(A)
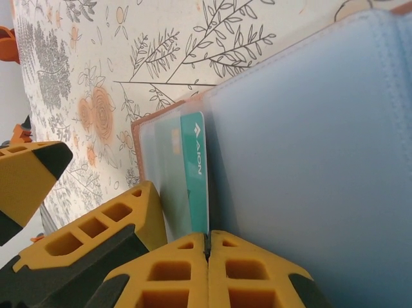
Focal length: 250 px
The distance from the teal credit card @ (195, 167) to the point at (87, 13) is 163 millimeters.
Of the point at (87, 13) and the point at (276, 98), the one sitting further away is the point at (87, 13).
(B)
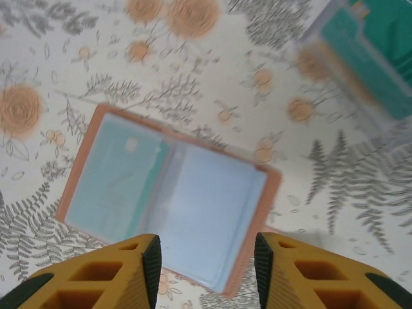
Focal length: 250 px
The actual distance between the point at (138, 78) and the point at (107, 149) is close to 64 millimeters.
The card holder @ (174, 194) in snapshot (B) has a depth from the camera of 196 millimeters.
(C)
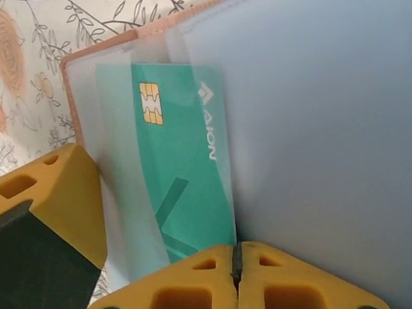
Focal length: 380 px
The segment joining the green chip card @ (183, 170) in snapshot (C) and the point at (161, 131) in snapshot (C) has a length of 12 millimeters.
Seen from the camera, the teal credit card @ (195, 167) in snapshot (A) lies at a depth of 100 millimeters.
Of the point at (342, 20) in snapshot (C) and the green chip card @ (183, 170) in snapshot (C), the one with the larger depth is the green chip card @ (183, 170) in snapshot (C).
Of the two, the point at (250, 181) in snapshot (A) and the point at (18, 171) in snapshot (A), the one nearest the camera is the point at (250, 181) in snapshot (A).
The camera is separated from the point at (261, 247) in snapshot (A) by 93 millimeters.
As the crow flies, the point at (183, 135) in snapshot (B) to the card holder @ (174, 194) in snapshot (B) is 47 millimeters.
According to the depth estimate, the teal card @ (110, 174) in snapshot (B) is 209 millimeters from the camera.
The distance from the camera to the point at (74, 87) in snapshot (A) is 240 millimeters.
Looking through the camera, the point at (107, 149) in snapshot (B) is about 205 millimeters away.
